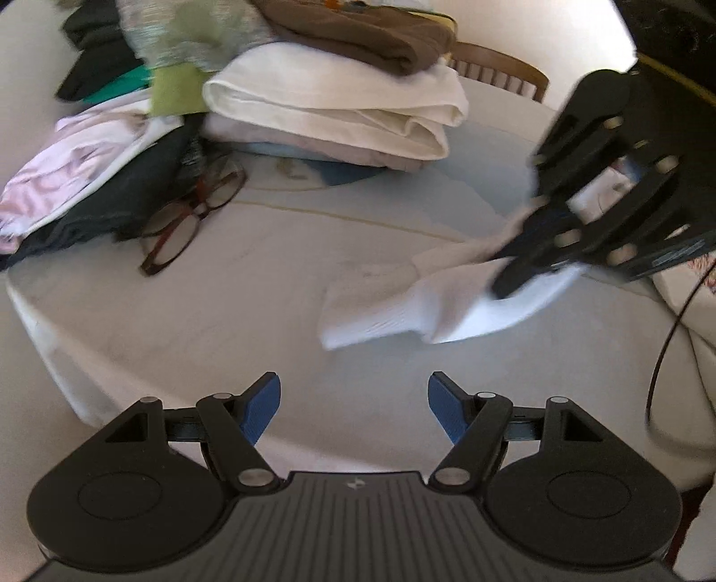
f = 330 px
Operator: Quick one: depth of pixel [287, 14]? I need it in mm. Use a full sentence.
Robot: Seen from the camera, pixel [287, 14] lies at a depth of 221 mm.
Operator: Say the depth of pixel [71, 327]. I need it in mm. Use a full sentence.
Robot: From the viewpoint of this photo, pixel [71, 327] is 185 mm away.
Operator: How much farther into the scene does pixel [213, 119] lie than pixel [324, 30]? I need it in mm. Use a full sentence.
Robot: Taking pixel [324, 30] as the reference, pixel [213, 119] is farther away by 35 mm.
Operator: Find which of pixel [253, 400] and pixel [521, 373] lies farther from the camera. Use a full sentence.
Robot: Comparing pixel [253, 400] with pixel [521, 373], the object at greater depth is pixel [521, 373].
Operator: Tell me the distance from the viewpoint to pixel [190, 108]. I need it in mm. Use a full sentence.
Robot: Judging by eye, pixel [190, 108] is 225 mm from the camera.
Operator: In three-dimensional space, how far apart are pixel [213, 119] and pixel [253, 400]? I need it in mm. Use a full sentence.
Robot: A straight line from pixel [213, 119] to pixel [253, 400] would be 270 mm long.
